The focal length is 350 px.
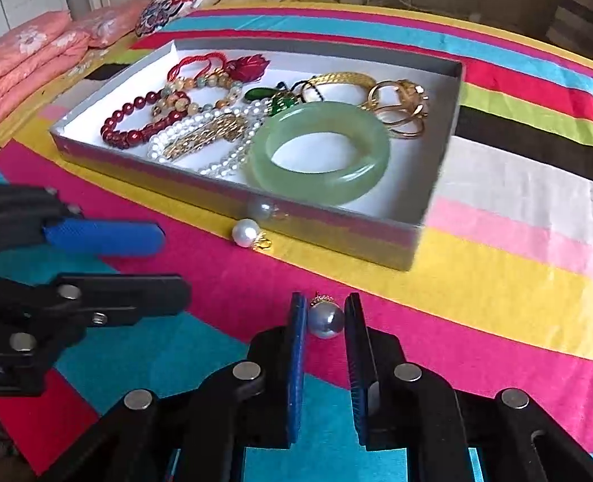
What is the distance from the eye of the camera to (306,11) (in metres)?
0.418

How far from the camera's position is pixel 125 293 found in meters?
0.115

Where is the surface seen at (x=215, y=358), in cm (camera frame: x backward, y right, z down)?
(-13.7, -3.4, 4.9)

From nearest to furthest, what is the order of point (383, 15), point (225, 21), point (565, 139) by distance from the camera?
point (565, 139) → point (383, 15) → point (225, 21)

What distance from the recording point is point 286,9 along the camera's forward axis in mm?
434

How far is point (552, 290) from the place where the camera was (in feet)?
0.431

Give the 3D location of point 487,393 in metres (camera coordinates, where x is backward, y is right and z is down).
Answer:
(-0.112, 0.073, 0.061)

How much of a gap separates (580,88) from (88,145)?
443mm

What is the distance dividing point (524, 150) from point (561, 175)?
32mm

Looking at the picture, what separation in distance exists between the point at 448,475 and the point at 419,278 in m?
0.108

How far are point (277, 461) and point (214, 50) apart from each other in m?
0.335

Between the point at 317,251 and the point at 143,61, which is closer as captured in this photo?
the point at 317,251

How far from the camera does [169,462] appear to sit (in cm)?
6.6

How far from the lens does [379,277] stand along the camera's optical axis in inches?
5.95

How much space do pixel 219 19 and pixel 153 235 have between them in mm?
438

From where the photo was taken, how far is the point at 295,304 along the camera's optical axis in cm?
11.4

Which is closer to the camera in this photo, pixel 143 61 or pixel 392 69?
pixel 392 69

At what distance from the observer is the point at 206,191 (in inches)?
6.76

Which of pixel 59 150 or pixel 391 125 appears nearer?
pixel 391 125

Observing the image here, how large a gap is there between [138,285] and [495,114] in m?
0.255

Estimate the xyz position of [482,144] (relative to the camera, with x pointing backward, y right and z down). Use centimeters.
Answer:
(-19.8, 12.1, -6.2)

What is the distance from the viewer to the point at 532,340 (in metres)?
0.120

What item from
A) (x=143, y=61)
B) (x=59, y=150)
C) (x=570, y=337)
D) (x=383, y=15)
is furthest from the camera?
(x=383, y=15)
